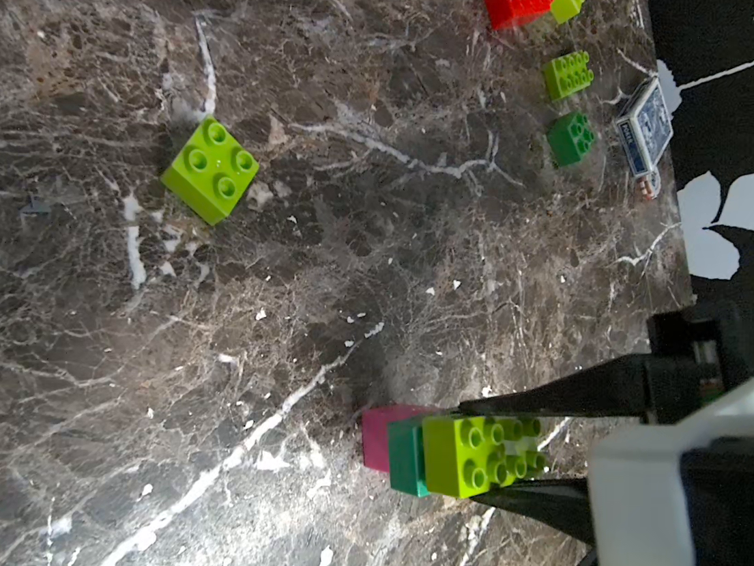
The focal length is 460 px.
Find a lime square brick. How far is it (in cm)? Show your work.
Position in the image: (211, 172)
Endpoints: (186, 203), (237, 142)
Span in pixels = √((237 - 186)² + (203 - 142)²) = 80 px
True span ≈ 3.5 cm
Depth = focal length · true span / span in pixels = 460 · 3.5 / 80 = 20.1 cm
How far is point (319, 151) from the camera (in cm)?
26.6
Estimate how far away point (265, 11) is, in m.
0.250
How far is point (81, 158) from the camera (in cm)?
19.4
